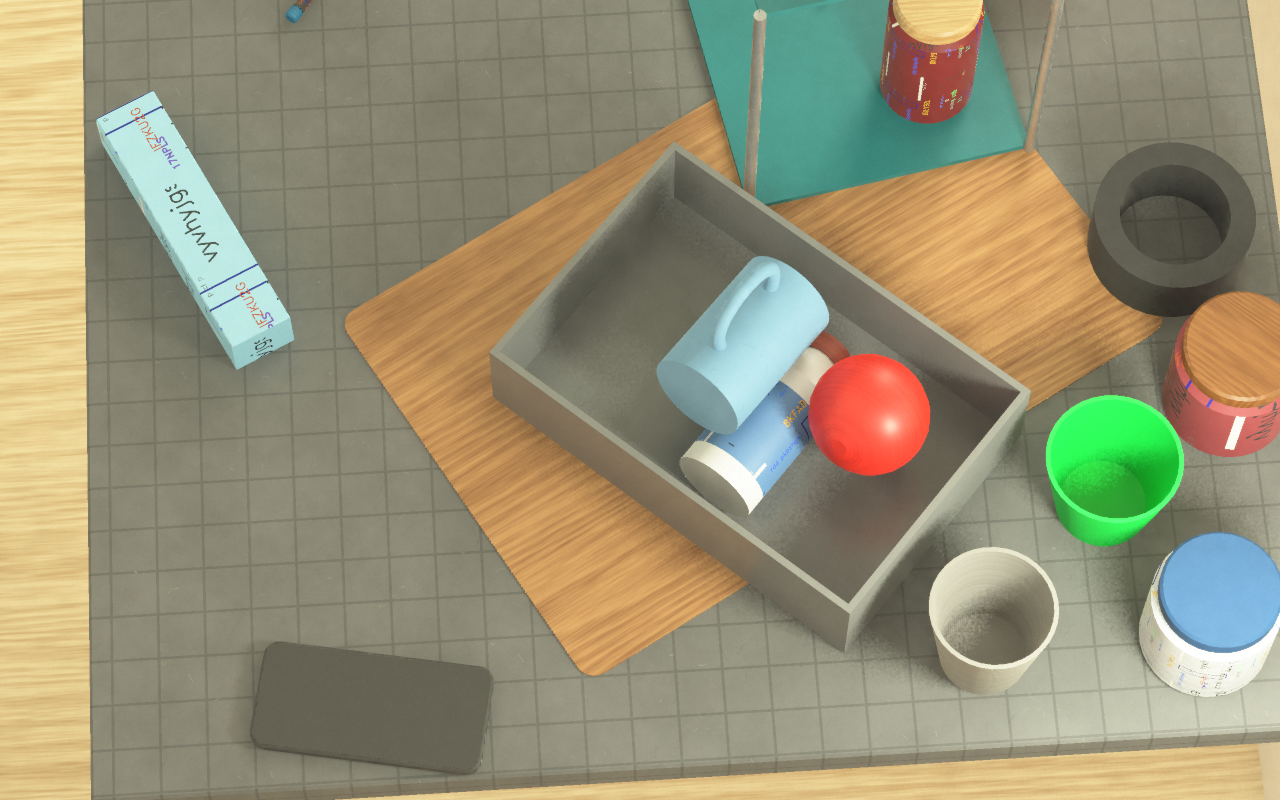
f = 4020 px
Tell me how far it is between the cup at pixel (991,617) and the box at pixel (195,230). Use metres.
approximately 0.60 meters
Range to the surface at (723,38) in metres?
approximately 2.84 meters
What depth does the camera see the surface at (428,483) at in metres?
approximately 2.72 meters
does the surface at (25,466) sit closer to the lens than the cup at pixel (991,617) does
Write 1 for yes and 0 for no.
0
how far away is the box at pixel (195,230) from the camera in this shot
Use metres.
approximately 2.75 meters
what depth is the bottle at pixel (761,436) at
Use metres.
approximately 2.66 meters
